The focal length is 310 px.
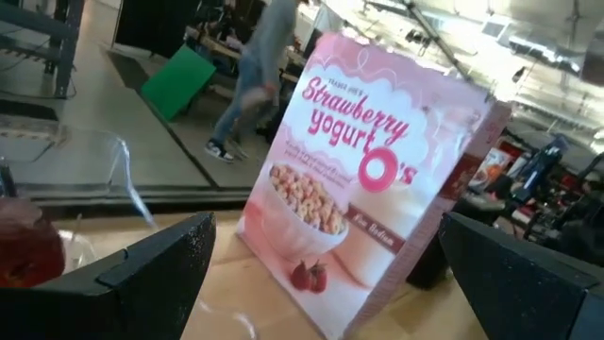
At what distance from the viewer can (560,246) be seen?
1.592ft

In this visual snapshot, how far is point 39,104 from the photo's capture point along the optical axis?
2223 millimetres

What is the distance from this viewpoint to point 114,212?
0.343 metres

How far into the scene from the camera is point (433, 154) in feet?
0.894

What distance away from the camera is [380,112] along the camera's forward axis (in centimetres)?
30.5

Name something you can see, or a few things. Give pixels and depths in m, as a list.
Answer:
- cereal box (367, 189): 0.314 m

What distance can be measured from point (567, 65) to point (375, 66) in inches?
206.18

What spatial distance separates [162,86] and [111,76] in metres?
0.772

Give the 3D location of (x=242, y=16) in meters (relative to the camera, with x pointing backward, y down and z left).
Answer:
(-3.589, -1.841, 0.731)

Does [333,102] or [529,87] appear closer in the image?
[333,102]

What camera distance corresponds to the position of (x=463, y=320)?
48.7cm

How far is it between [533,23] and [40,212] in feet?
18.037

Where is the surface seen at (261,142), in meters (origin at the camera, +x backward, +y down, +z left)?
(-3.940, -0.390, 0.541)

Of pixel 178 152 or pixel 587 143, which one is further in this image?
pixel 587 143

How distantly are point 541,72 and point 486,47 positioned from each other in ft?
2.620

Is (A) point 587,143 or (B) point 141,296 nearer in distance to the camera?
(B) point 141,296

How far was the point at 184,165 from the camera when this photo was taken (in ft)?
8.047

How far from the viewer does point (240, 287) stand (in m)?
0.339
